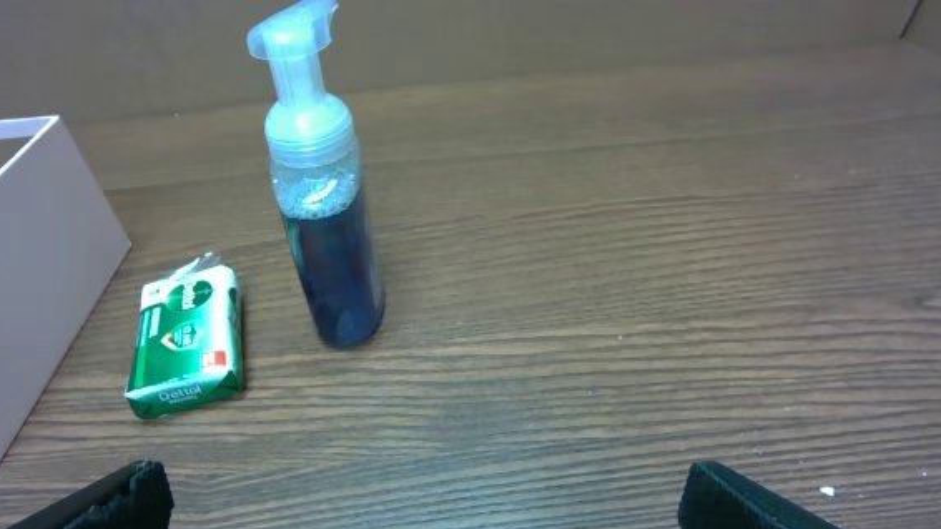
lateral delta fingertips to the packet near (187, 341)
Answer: 0.124 m to the left
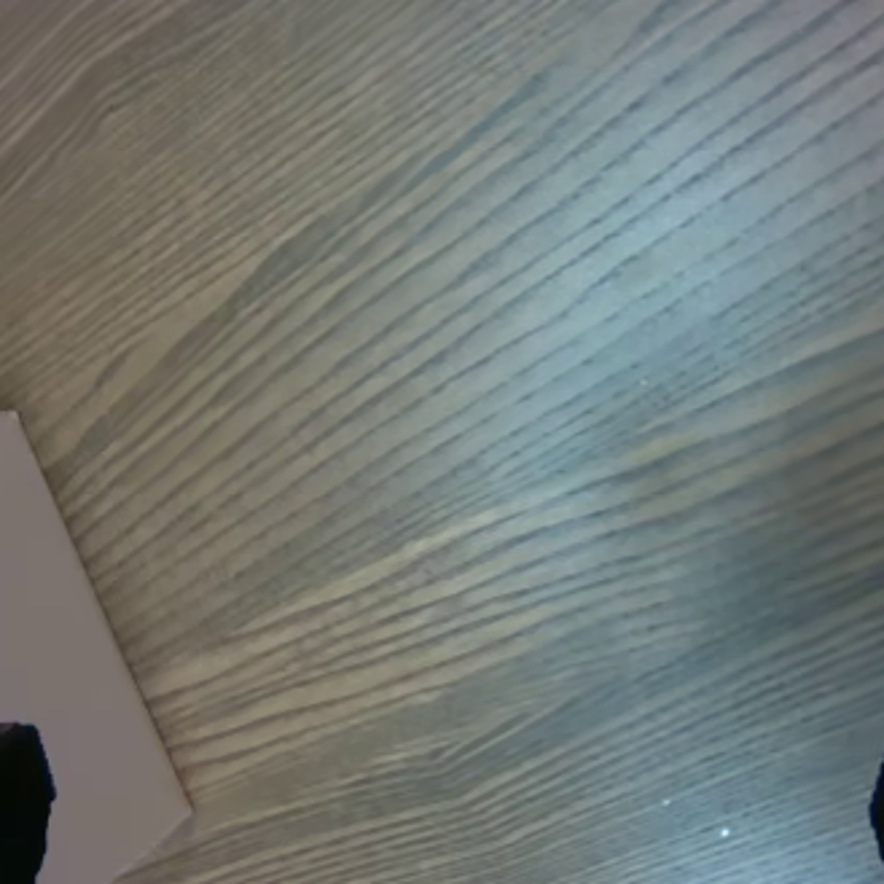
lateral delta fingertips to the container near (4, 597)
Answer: 0.166 m to the left
